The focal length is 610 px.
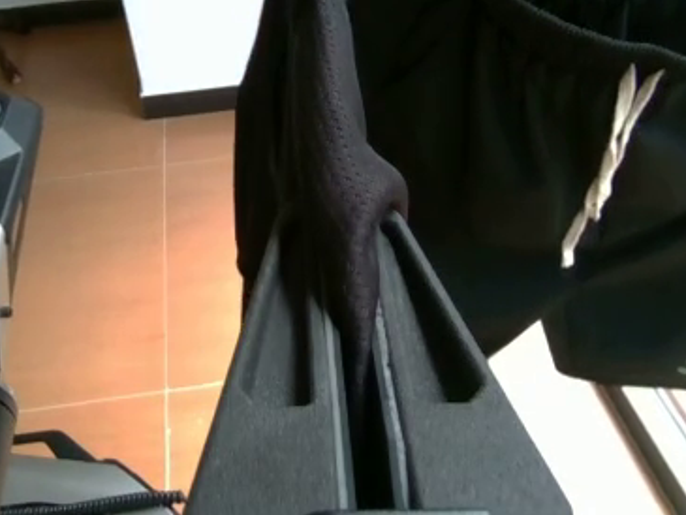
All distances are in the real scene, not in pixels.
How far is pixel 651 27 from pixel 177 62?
187.8 centimetres

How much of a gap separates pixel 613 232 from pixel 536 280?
83 millimetres

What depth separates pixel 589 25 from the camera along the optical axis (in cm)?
44.9

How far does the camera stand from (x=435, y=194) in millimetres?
541

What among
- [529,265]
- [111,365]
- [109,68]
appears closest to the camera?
[529,265]

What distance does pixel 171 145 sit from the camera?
203.2 cm

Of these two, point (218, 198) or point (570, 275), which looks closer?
point (570, 275)

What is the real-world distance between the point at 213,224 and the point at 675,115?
1.465 m

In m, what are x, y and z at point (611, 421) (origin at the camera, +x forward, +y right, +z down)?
(1.359, 0.572, 0.352)

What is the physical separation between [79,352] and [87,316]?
4.45 inches

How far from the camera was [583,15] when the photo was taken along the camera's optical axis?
17.56 inches

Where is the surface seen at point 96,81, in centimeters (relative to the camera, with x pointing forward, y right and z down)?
(231.3, -97.6, -69.6)

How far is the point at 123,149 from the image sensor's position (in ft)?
6.598

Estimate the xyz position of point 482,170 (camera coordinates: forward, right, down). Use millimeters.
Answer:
(502, 111, -71)

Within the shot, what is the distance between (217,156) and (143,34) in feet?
1.590

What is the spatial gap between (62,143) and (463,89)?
6.243 feet

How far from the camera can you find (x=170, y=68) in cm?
207.6

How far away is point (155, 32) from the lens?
197.8cm

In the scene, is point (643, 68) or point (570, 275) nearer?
point (643, 68)

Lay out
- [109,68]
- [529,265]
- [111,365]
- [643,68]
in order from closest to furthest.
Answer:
[643,68] → [529,265] → [111,365] → [109,68]

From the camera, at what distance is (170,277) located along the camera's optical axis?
1.631m

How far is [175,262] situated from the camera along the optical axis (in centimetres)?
167.0
